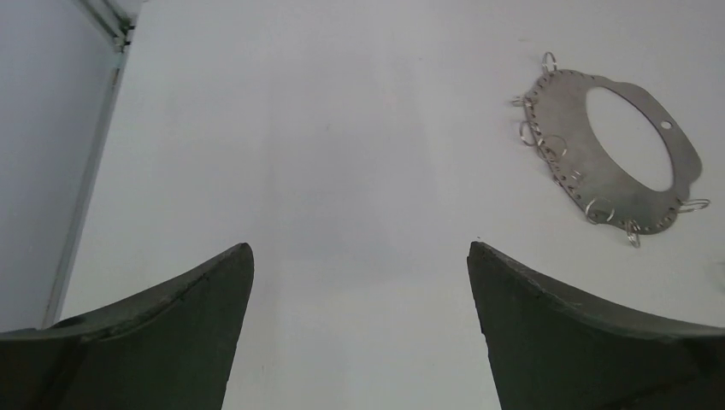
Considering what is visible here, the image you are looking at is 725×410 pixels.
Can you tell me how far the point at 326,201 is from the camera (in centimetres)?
32.6

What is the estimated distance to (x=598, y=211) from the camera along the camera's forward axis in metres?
0.292

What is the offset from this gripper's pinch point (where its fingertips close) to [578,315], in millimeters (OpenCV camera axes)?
(47, 5, -72)

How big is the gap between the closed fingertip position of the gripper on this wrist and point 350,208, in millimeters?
171

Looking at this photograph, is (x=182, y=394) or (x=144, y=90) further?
(x=144, y=90)

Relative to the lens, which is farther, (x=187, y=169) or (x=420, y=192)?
(x=187, y=169)

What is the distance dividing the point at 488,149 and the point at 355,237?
0.466ft

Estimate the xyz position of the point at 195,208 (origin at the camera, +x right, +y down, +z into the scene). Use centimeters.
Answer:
(-15.7, 0.2, 34.0)

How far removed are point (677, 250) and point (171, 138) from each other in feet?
1.504

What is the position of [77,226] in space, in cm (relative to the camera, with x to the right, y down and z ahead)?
(-30.0, 2.1, 38.0)

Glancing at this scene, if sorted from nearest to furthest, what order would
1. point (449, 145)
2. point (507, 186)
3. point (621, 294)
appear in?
point (621, 294), point (507, 186), point (449, 145)

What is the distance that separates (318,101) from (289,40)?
99mm

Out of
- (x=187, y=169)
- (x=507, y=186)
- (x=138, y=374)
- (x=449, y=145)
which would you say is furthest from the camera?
(x=187, y=169)

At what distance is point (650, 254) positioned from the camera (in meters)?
0.273

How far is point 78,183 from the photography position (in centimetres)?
40.9

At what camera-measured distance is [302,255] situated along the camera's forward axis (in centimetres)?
30.7

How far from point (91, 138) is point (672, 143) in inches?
23.49

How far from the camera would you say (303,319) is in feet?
0.936

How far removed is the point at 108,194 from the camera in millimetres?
360

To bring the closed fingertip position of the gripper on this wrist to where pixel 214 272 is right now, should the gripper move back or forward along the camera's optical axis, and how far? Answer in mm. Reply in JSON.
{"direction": "back", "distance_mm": 38}

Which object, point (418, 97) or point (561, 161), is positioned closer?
point (561, 161)

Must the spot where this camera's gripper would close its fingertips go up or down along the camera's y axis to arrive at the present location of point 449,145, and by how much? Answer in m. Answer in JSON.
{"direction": "up", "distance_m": 0.073}

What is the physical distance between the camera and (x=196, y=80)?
40.8 centimetres

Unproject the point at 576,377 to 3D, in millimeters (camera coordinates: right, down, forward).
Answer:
(43, 35, 75)

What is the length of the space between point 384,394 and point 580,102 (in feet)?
0.995

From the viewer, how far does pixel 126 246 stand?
13.09 inches

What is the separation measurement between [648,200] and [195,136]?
16.31 inches
